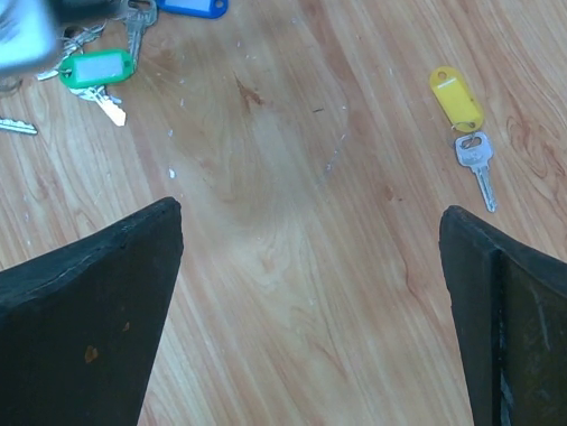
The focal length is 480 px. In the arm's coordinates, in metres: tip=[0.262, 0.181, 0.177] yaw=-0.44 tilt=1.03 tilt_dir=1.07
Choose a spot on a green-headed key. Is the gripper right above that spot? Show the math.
Green-headed key: at (101, 67)
Spot straight below the gripper: (298, 221)
Gap right in the image ~ -0.129 m
Gap up in the image ~ 0.100 m
Image right, in the arm's axes = (cos(yaw), sin(yaw)) = (cos(-0.44), sin(-0.44)) = (0.905, -0.426)
Image up, in the arm's axes = (-sin(yaw), cos(yaw)) = (0.426, 0.905)
Move = gap right * image right + gap up * image up = -0.129 * (0.905, -0.426) + 0.100 * (0.426, 0.905) = (-0.074, 0.145) m
Target = tip + move = (0.262, 0.181) + (-0.074, 0.145) = (0.188, 0.326) m
Length of the move = sqrt((-0.074)**2 + 0.145**2) = 0.163 m
Lined up (within 0.02 m)? 0.163 >= 0.02, so no
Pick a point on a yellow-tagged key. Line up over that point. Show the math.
Yellow-tagged key: at (451, 90)
Spot straight below the gripper: (298, 221)
Gap right in the image ~ 0.102 m
Gap up in the image ~ 0.087 m
Image right, in the arm's axes = (cos(yaw), sin(yaw)) = (cos(-0.44), sin(-0.44)) = (0.905, -0.426)
Image up, in the arm's axes = (-sin(yaw), cos(yaw)) = (0.426, 0.905)
Move = gap right * image right + gap up * image up = 0.102 * (0.905, -0.426) + 0.087 * (0.426, 0.905) = (0.129, 0.035) m
Target = tip + move = (0.262, 0.181) + (0.129, 0.035) = (0.391, 0.216) m
Length of the move = sqrt(0.129**2 + 0.035**2) = 0.134 m
Lined up already (within 0.02 m)? 0.134 >= 0.02, so no
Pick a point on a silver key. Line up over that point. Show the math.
Silver key: at (474, 148)
Spot straight below the gripper: (298, 221)
Gap right in the image ~ 0.116 m
Gap up in the image ~ 0.047 m
Image right, in the arm's axes = (cos(yaw), sin(yaw)) = (cos(-0.44), sin(-0.44)) = (0.905, -0.426)
Image up, in the arm's axes = (-sin(yaw), cos(yaw)) = (0.426, 0.905)
Move = gap right * image right + gap up * image up = 0.116 * (0.905, -0.426) + 0.047 * (0.426, 0.905) = (0.125, -0.007) m
Target = tip + move = (0.262, 0.181) + (0.125, -0.007) = (0.387, 0.174) m
Length of the move = sqrt(0.125**2 + (-0.007)**2) = 0.125 m
Lined up already (within 0.02 m)? 0.125 >= 0.02, so no
